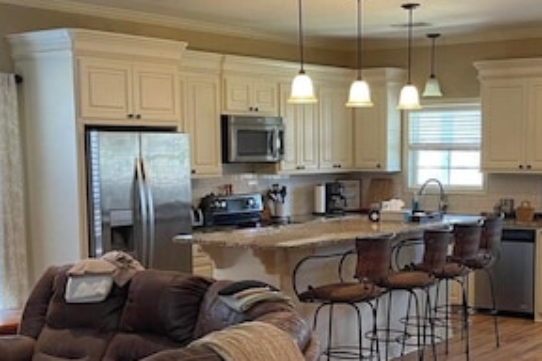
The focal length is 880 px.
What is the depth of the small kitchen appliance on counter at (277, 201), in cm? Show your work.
Opposite edges: (276, 183), (278, 224)
True size ≈ 38.8 cm
Size in pixels = √((278 − 276)² + (224 − 183)²) = 41 px
Distance = focal length × true size ÷ size in pixels = 880 × 38.8 ÷ 41 = 832.8 cm
